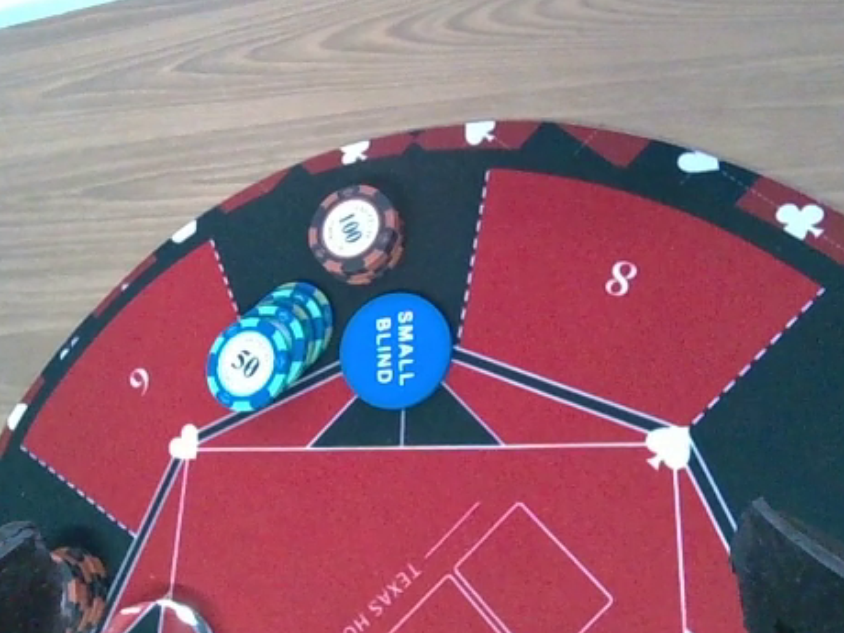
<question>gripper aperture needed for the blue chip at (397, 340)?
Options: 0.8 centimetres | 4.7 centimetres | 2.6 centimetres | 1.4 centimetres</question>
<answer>4.7 centimetres</answer>
